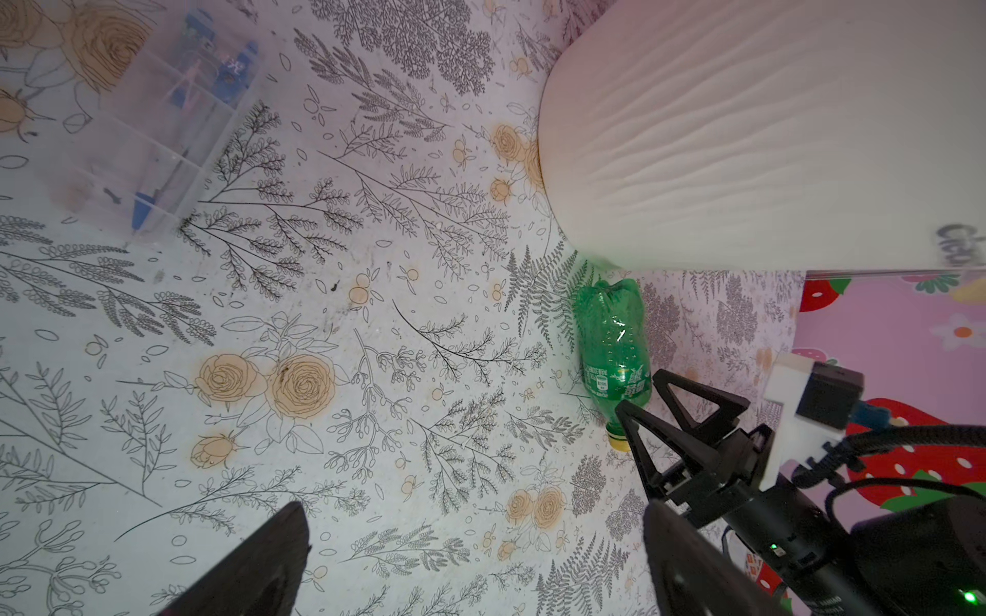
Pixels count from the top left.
Is the green bottle seen at [607, 306] at a distance of less than 57 centimetres from the tips of the gripper fingers? True or false?

true

